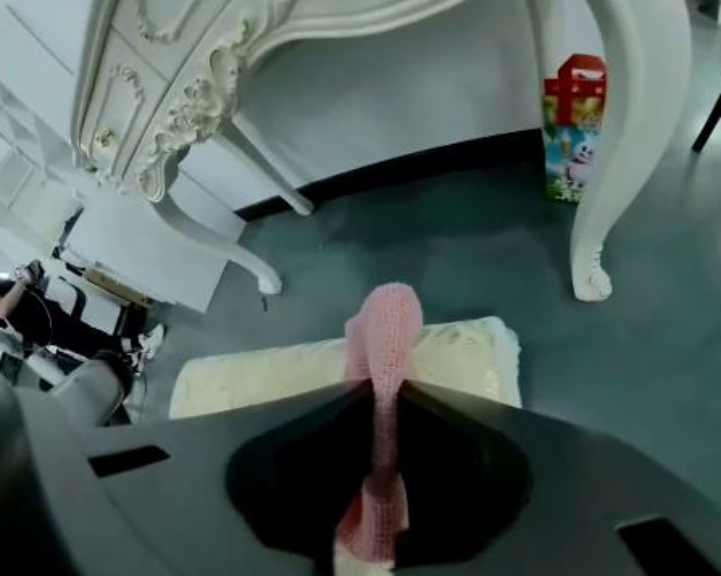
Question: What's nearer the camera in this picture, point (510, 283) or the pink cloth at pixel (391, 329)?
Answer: pink cloth at pixel (391, 329)

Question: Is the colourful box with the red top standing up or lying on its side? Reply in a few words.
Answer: Standing upright

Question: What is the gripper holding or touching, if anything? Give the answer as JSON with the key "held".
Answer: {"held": "pink knitted cloth item"}

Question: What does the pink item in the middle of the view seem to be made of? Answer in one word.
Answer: Fabric

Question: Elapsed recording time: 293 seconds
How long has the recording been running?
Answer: The recording has been running for 293 seconds.

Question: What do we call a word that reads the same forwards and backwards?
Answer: A word that reads the same in both directions is called a palindrome.

